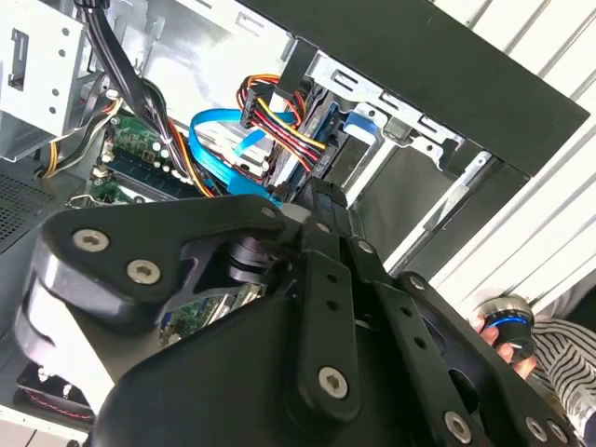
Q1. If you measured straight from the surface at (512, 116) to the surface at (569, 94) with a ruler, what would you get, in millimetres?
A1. approximately 223 millimetres

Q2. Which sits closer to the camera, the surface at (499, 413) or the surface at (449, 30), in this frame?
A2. the surface at (499, 413)

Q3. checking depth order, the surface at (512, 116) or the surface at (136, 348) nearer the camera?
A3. the surface at (136, 348)

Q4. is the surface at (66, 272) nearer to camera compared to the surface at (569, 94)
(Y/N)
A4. Y

